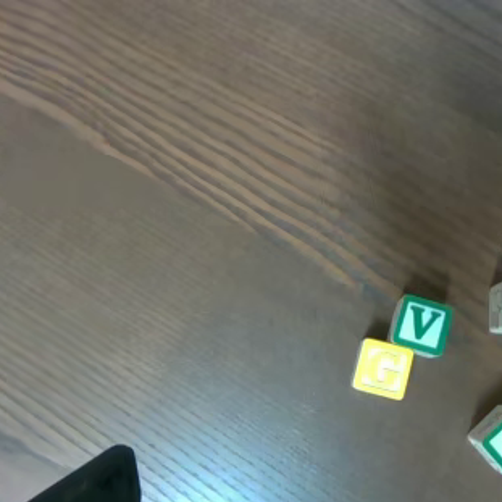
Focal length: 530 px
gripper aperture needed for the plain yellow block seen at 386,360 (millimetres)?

Best guess: 31 mm.

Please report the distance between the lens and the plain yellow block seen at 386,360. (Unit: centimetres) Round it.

Roughly 30 cm.

